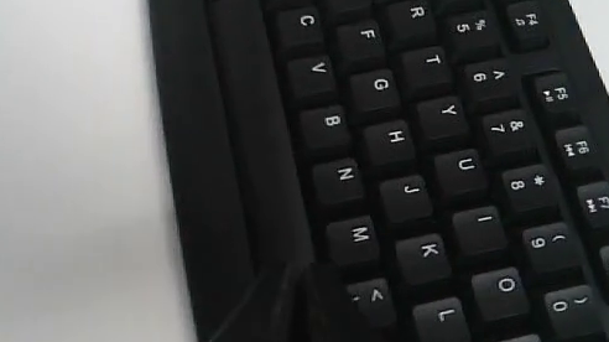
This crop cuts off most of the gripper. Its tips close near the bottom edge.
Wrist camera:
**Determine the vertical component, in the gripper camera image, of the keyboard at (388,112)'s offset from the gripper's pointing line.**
0.021 m up

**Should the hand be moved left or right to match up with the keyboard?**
right

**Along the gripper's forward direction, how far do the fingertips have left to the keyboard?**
0.092 m

